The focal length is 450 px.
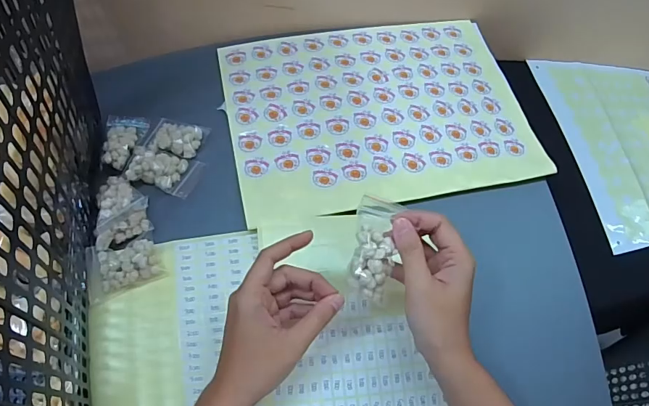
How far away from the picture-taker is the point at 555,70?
0.620 metres

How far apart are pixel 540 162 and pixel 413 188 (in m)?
0.153

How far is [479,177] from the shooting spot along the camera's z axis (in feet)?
1.426

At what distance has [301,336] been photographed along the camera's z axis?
0.301 meters

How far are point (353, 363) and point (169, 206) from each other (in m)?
0.227

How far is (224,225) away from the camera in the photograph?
40.6cm

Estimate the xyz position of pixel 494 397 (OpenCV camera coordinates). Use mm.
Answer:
(126, 139, 288)

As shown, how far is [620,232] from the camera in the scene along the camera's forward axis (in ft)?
1.655

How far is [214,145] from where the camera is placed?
44.5 cm

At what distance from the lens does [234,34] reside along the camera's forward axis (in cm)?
50.5

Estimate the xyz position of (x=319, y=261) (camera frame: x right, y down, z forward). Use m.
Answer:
(-0.005, 0.050, 0.386)

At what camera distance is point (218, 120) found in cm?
46.3

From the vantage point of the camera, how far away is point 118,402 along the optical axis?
1.088ft

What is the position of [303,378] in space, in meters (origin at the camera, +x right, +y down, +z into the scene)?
(-0.017, 0.144, 0.348)

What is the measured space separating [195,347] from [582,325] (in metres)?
0.366
